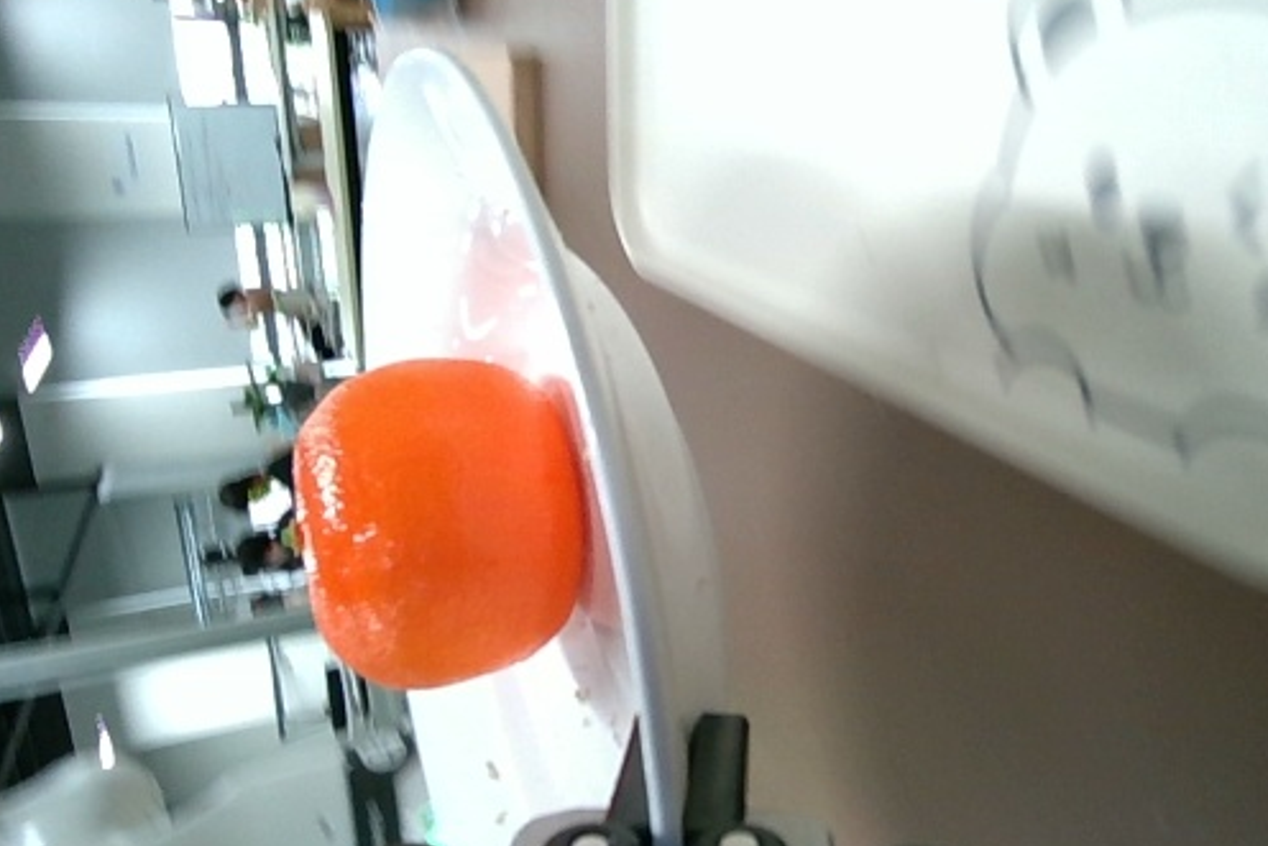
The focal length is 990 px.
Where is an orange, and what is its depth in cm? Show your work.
Position in the image: (438, 481)
Opposite edges: (416, 362), (468, 675)
Size in the image = sqrt((468 - 416)**2 + (675 - 362)**2) = 317 px
True size ~ 6.6 cm
Depth = focal length * true size / size in the image = 990 * 6.6 / 317 = 20.6 cm
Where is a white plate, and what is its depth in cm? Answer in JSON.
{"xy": [474, 277], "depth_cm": 24.5}
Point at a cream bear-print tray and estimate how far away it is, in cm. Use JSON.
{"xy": [1126, 131], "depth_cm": 19.2}
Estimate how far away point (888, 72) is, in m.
0.259
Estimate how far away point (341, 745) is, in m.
0.804
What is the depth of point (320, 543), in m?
0.193
